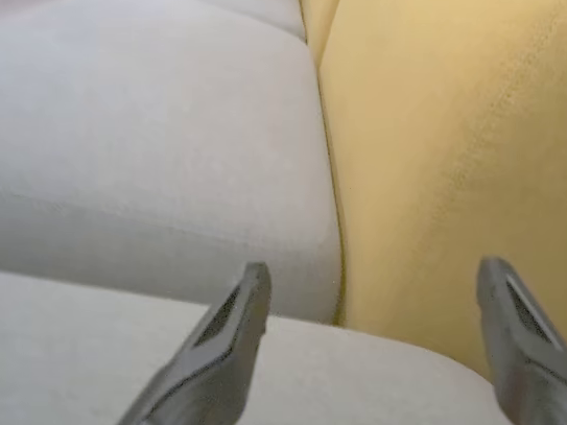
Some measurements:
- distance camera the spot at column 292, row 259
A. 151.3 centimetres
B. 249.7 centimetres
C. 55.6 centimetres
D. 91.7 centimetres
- C.
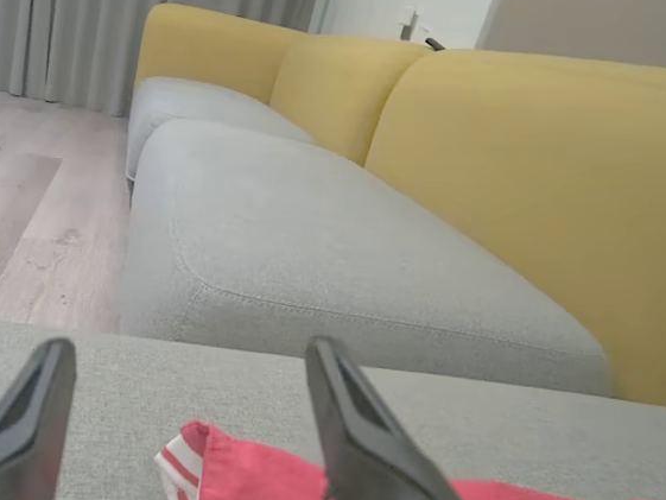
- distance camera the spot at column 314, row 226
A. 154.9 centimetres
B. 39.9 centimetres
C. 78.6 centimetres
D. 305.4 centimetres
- C.
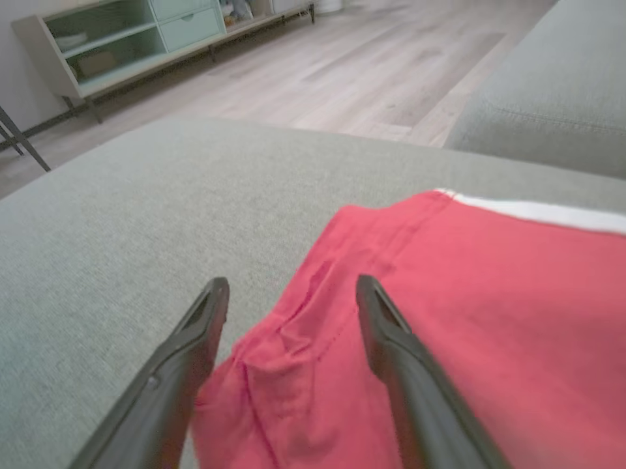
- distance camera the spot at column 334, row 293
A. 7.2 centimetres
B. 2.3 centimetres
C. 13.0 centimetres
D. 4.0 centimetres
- C.
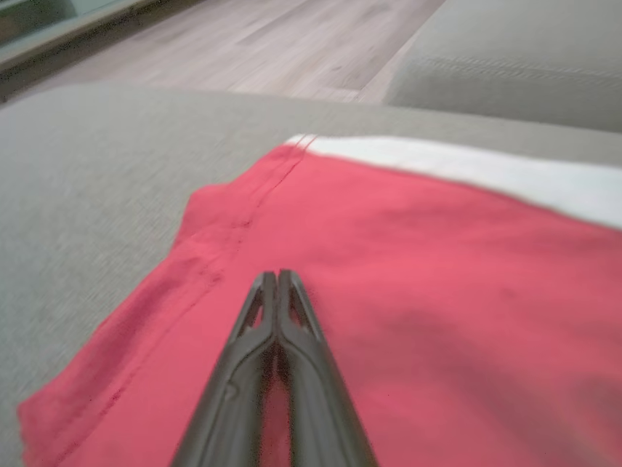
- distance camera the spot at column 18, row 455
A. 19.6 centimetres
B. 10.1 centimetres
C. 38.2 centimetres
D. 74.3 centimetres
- B.
